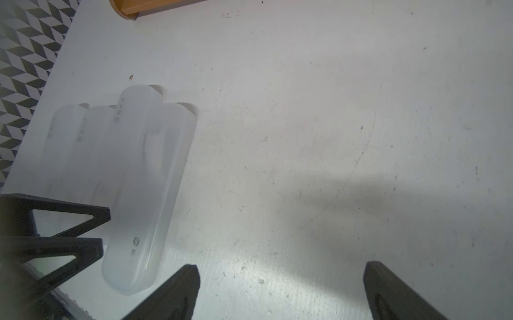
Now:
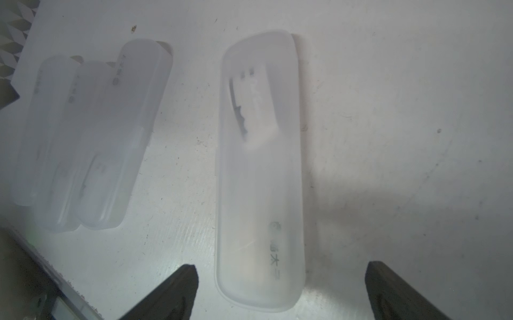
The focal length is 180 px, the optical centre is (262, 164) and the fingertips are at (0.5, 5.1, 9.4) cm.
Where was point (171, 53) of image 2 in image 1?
[161, 93]
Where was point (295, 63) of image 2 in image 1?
[257, 90]
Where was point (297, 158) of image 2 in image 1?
[262, 162]
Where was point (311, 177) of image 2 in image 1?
[273, 176]
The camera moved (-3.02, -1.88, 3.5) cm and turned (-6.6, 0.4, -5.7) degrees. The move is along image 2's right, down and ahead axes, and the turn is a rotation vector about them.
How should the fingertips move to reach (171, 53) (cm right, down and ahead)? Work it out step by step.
Match in image 1: (161, 93)
Lens distortion: small
With the camera's turn undone = (161, 93) rotated by (6.6, -0.4, 5.7) degrees = (162, 57)
Parallax in x = 162 - 171 = -9 px, too small to triangulate
Depth ~ 21.9 cm
Right of the camera ~ -11.2 cm
Down from the camera ~ -12.7 cm
From the fingertips = (right, down, depth) - fingertips = (-11.2, -12.7, 21.9) - (0.5, 5.1, 9.4) = (-11.7, -17.8, 12.5) cm
Would closing now pinch that exact spot? no
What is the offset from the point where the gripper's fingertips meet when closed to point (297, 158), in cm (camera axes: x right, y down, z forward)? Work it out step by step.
Match in image 1: (262, 162)
Lens distortion: small
With the camera's turn undone = (262, 162) rotated by (6.6, -0.4, 5.7) degrees = (262, 141)
Parallax in x = 262 - 297 = -35 px
Pixels from centre = 262 - 262 = 0 px
Depth = (focal length * move right - pixels from centre * move ahead) / parallax = (180 * (-3.02) - 0 * 3.5) / (-35) = (-543.6 - 0) / (-35) = -543.6 / (-35) = 15.5 cm
Right of the camera = (x - centre x) * depth / focal length = (297 - 262) * 15.5 / 180 = 3.0 cm
Down from the camera = (y - centre y) * depth / focal length = (158 - 164) * 15.5 / 180 = -0.5 cm
From the fingertips = (right, down, depth) - fingertips = (3.0, -0.5, 15.5) - (0.5, 5.1, 9.4) = (2.5, -5.6, 6.1) cm
Would closing now pinch that exact spot? no
